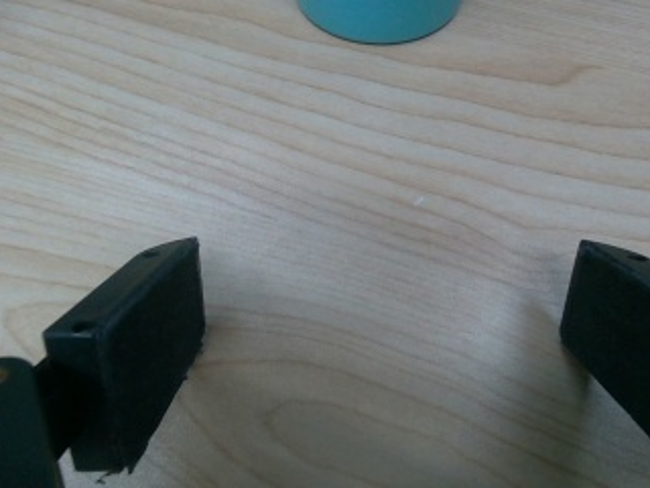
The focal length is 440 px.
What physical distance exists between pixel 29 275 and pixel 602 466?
0.133m

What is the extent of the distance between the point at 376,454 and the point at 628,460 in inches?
1.95

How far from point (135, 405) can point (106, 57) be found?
0.125 meters

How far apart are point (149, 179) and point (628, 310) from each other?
0.371 feet

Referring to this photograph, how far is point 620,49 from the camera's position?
0.138 meters

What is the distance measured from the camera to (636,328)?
0.226 ft

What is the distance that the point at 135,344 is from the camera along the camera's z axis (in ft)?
0.203

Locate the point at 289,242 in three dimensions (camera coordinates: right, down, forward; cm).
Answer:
(-0.9, 0.0, 11.0)

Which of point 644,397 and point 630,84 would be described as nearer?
point 644,397

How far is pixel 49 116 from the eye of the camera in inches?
5.24

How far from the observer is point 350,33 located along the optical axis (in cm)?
14.1

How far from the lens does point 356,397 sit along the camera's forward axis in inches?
3.63

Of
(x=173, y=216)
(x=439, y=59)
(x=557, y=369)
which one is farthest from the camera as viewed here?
(x=439, y=59)

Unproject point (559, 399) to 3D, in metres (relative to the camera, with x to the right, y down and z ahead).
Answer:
(0.049, 0.032, 0.090)

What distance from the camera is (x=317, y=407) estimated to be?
3.61 inches

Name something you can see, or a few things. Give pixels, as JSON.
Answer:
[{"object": "teal cup", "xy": [380, 17]}]

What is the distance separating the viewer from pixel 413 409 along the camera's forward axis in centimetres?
9.1

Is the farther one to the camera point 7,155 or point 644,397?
point 7,155
